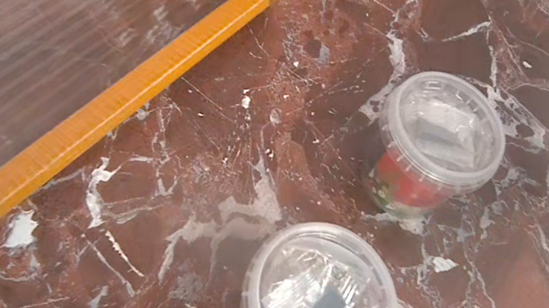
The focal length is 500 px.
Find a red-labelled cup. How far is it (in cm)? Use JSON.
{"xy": [442, 130], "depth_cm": 28.3}
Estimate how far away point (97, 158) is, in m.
0.300
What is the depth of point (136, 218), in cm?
28.8
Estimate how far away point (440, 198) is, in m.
0.287
